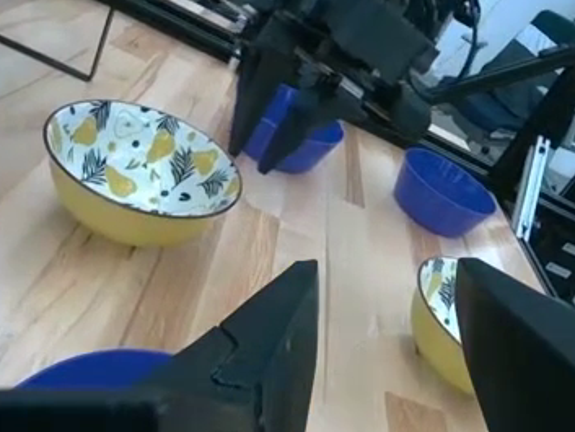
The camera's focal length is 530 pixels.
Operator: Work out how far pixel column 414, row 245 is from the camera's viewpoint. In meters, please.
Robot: It's about 0.525 meters away.
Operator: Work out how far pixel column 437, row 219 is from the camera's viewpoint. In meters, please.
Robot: It's about 0.554 meters away.
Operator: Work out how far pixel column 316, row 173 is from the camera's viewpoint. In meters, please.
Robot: It's about 0.555 meters away.
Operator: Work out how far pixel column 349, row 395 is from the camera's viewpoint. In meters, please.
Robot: It's about 0.331 meters away.
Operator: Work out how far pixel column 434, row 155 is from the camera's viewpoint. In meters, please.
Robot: It's about 0.621 meters away.
